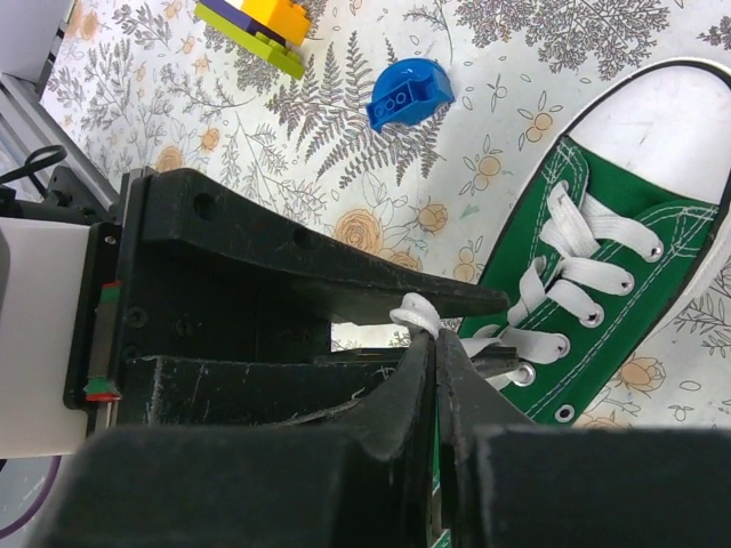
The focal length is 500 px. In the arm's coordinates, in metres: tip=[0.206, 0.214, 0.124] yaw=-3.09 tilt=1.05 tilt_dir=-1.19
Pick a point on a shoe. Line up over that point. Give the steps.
Shoe: pixel (625, 227)
Where the gripper would land: (553, 333)
Error right in the picture ≈ 0.045 m
Error up in the picture ≈ 0.041 m
Picture right, in the arm's axes = (cos(yaw), sin(yaw)) = (cos(-3.09), sin(-3.09)) = (-0.999, -0.052)
Picture up, in the arm's axes = (-sin(yaw), cos(yaw)) = (0.052, -0.999)
Move = error right * picture right + error up * picture up = 0.045 * (-0.999, -0.052) + 0.041 * (0.052, -0.999) = (-0.043, -0.043) m
New position = tip + move = (0.206, 0.214) + (-0.043, -0.043) = (0.163, 0.171) m
Distance to move = sqrt((-0.043)^2 + (-0.043)^2) = 0.061 m
Lined up before moving (within 0.02 m)? 0.061 >= 0.02, so no
